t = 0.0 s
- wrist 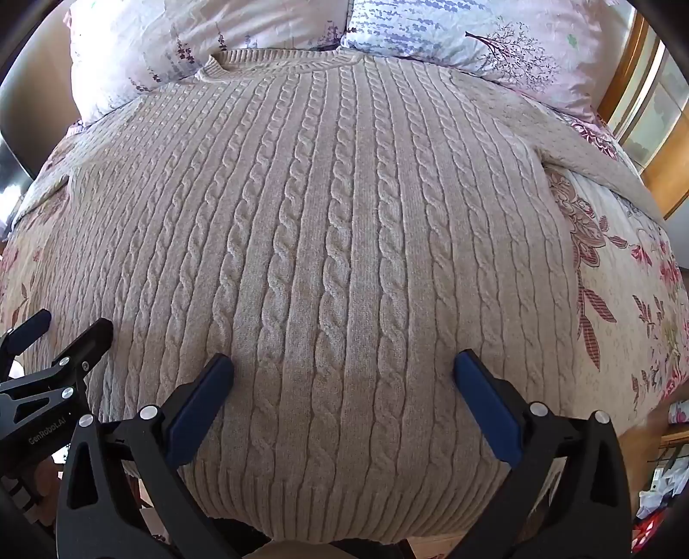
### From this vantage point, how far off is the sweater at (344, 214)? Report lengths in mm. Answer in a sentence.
It's roughly 137 mm from the lens.

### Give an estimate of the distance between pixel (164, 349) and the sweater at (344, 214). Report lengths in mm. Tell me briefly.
Approximately 117 mm.

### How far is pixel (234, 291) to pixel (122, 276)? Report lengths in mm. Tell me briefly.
Around 86 mm.

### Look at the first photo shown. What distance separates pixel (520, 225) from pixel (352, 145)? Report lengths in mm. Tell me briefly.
Close to 120 mm.

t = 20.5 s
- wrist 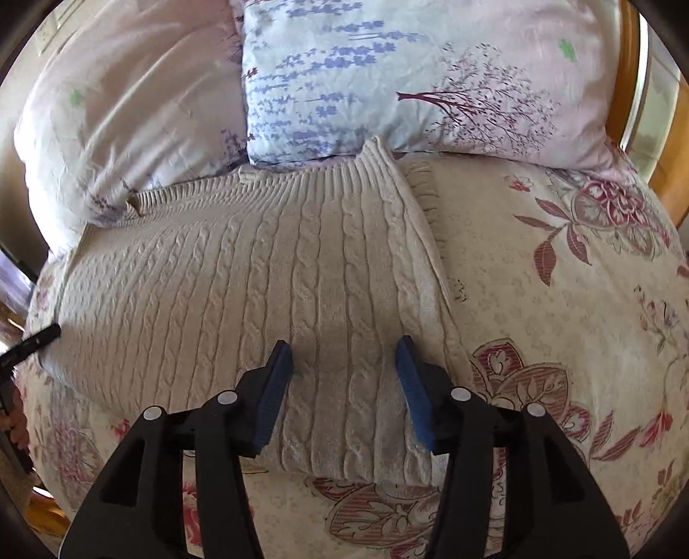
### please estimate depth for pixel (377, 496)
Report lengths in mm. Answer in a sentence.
It's roughly 93 mm from the lens.

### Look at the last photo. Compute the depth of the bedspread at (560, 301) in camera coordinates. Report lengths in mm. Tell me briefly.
125 mm, roughly.

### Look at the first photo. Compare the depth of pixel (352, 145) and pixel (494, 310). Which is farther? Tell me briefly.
Pixel (352, 145), by depth.

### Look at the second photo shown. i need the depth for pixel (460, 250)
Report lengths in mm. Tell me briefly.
161 mm or so.

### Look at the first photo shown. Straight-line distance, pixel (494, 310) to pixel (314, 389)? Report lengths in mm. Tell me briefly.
Roughly 91 mm in a straight line.

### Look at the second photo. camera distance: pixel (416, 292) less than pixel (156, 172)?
yes

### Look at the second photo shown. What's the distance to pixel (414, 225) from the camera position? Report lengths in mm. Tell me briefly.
141 mm, roughly.

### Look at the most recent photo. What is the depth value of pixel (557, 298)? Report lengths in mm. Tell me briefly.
127 mm, roughly.

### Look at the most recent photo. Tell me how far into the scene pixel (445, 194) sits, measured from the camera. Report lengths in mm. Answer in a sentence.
Its depth is about 191 mm.

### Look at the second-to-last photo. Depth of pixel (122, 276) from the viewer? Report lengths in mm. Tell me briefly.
122 mm, roughly.

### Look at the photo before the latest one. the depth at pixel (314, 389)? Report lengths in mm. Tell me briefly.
Close to 101 mm.

